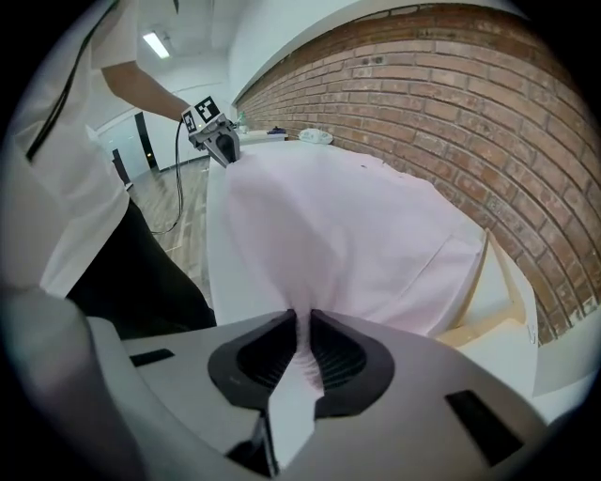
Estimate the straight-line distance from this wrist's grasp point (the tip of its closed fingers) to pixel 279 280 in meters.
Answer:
0.031

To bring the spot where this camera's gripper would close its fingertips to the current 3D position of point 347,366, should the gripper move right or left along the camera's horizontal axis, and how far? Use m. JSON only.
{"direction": "right", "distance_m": 0.029}

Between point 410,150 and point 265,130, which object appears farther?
point 265,130

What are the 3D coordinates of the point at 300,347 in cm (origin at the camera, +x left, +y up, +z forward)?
(0.3, -7.9, 9.4)

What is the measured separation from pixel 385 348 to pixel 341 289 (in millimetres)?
73

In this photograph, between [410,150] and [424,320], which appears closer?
[424,320]

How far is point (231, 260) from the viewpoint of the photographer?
0.141 m

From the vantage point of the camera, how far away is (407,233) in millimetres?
173

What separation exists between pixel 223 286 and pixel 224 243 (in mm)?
50

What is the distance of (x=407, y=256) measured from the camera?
0.468 ft

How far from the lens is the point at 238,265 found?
13.8cm

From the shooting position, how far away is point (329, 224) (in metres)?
0.160

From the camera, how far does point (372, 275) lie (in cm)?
13.0

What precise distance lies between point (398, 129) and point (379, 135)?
0.286ft

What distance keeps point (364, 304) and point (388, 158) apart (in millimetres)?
594

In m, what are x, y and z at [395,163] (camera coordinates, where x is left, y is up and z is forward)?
(-0.350, 0.302, 0.449)

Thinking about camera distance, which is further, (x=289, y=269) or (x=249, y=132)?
(x=249, y=132)

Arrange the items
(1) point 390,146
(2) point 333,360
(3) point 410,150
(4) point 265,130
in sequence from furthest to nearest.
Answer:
(4) point 265,130 > (1) point 390,146 > (3) point 410,150 > (2) point 333,360

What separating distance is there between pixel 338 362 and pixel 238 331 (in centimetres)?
5.9

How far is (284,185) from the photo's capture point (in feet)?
0.721

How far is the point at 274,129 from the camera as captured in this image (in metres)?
1.099

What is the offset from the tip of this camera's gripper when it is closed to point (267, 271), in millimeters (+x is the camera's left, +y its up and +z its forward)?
(28, 26, 24)

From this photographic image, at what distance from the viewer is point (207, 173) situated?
95.77 inches

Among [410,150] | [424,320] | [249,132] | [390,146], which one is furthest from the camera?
[249,132]

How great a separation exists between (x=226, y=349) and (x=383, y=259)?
0.152 m

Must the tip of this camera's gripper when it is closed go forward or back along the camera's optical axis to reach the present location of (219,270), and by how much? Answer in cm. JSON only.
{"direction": "forward", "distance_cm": 3.0}

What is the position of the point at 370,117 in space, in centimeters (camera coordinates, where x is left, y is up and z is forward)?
(-27.6, 52.1, 44.8)
